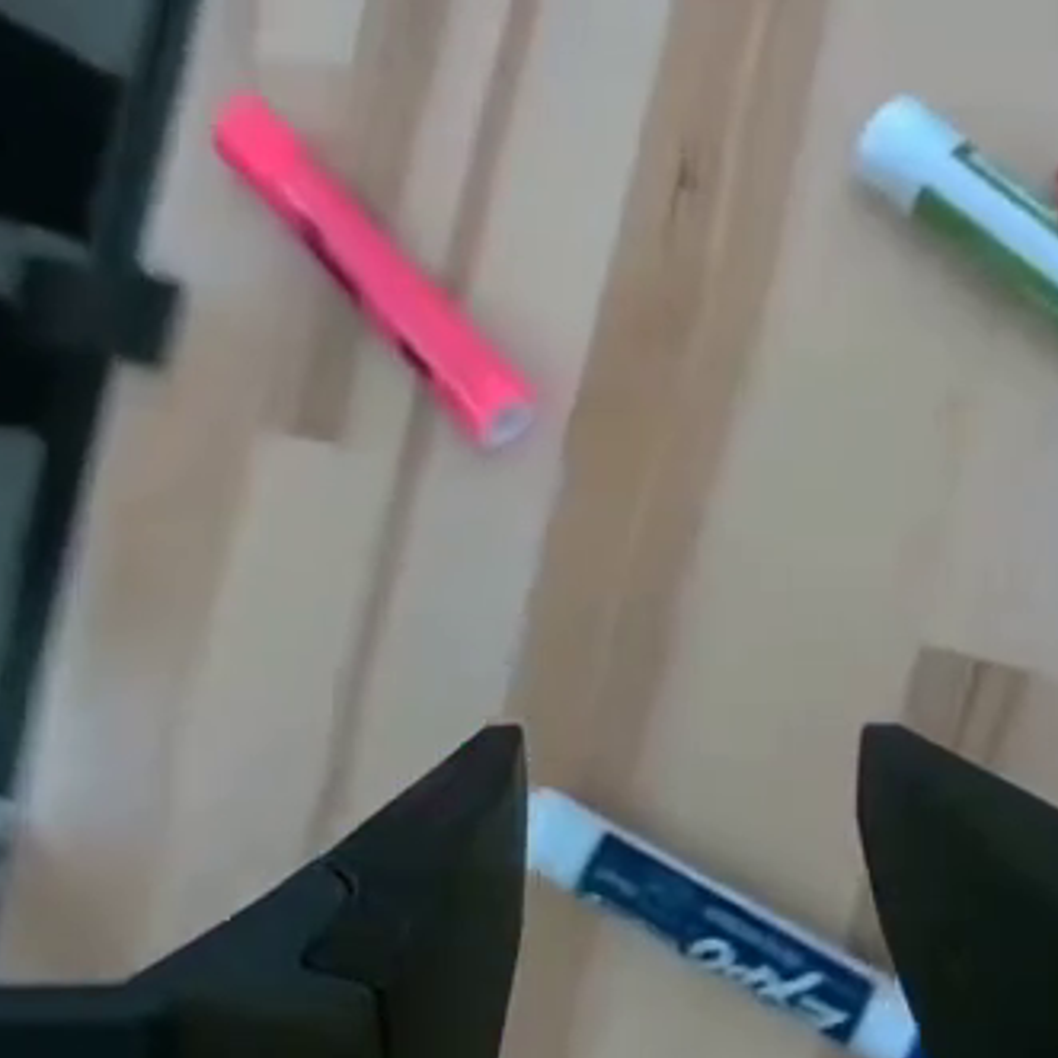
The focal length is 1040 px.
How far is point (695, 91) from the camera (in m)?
0.24
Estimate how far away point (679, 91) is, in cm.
24.2
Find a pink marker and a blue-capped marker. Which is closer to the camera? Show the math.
Pink marker: pixel (465, 369), depth ≈ 24.3 cm
Blue-capped marker: pixel (592, 858), depth ≈ 22.1 cm
Comparison: 22.1 < 24.3
Answer: blue-capped marker
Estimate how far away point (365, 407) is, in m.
0.27
